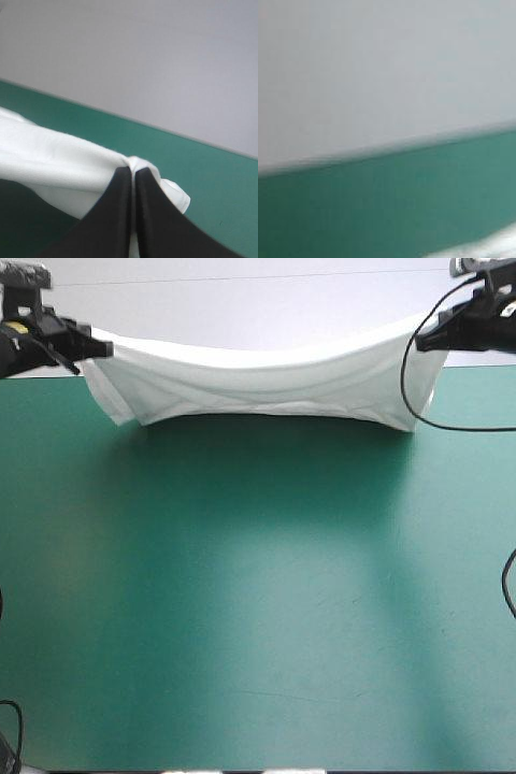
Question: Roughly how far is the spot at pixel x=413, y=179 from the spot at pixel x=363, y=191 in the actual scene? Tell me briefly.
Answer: roughly 3.7 centimeters

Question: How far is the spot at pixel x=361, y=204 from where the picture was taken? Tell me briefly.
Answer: Around 46.7 centimeters.

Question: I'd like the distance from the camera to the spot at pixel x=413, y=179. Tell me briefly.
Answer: It's about 47.8 centimeters away.

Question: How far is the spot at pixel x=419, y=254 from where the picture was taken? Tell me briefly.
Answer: It's 43.6 centimeters away.

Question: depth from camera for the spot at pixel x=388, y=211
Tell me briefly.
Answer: Estimated at 46.1 centimeters.

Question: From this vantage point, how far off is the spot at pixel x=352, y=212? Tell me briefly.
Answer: That's 46.4 centimeters.

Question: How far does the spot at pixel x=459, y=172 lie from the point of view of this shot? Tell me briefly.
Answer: I'd estimate 47.8 centimeters.

